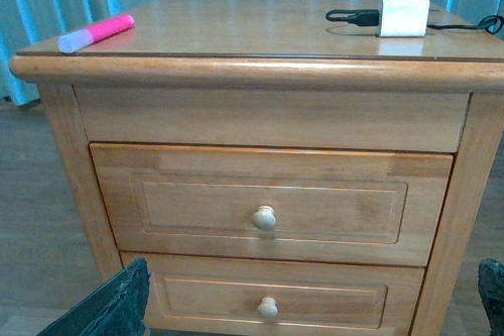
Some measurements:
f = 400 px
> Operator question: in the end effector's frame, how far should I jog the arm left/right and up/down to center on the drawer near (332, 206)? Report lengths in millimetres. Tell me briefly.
Go 53 millimetres right and 172 millimetres down.
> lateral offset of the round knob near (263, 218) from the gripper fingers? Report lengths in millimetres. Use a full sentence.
The side-to-side move that centers the gripper on the round knob near (263, 218) is 20 millimetres left.
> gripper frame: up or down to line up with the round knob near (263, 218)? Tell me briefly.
Move down.
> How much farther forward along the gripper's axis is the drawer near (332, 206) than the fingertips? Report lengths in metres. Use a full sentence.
The forward offset of the drawer near (332, 206) from the gripper's fingertips along the gripper's pointing direction is 0.283 metres.
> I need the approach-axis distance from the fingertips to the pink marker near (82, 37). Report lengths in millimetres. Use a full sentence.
Counting only the direction the gripper points, the pink marker near (82, 37) is ahead of the jaw tips by 331 millimetres.
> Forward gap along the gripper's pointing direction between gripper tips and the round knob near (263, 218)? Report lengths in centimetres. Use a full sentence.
The approach-axis offset between the TCP and the round knob near (263, 218) is 27.2 centimetres.
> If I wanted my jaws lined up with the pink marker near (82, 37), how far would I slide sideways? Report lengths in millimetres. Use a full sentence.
With respect to the gripper tips, the lateral displacement of the pink marker near (82, 37) is 197 millimetres left.
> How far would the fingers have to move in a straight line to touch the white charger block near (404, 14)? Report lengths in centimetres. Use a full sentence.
The distance from the fingertips to the white charger block near (404, 14) is 37.9 centimetres.
